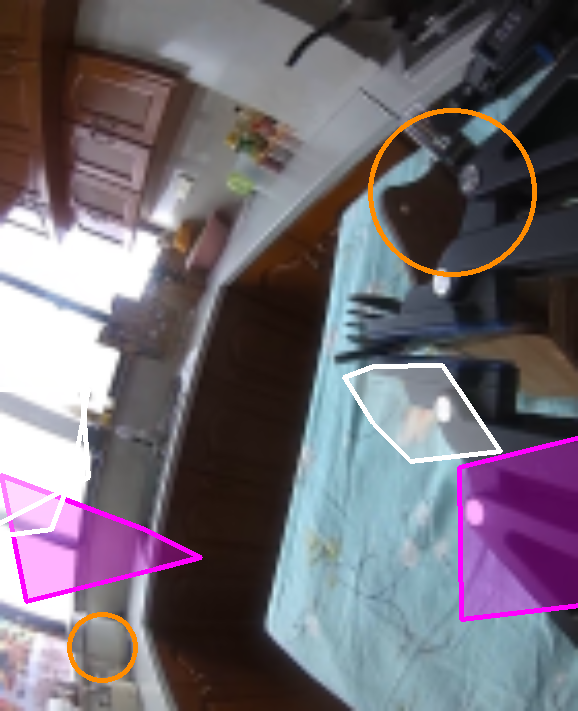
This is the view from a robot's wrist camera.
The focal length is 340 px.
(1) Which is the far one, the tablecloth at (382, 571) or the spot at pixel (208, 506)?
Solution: The spot at pixel (208, 506).
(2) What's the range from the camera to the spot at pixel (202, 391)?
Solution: 121.1 centimetres.
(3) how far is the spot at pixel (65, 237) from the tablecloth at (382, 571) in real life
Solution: 212.6 centimetres.
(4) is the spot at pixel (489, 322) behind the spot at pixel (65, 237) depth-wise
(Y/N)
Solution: N.
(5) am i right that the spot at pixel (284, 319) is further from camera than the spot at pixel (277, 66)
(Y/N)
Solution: Y.
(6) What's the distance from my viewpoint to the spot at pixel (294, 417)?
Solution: 136.3 centimetres.
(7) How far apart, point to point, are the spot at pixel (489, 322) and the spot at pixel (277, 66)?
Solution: 105.2 centimetres.
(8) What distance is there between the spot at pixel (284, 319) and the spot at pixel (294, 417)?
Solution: 41.1 centimetres.
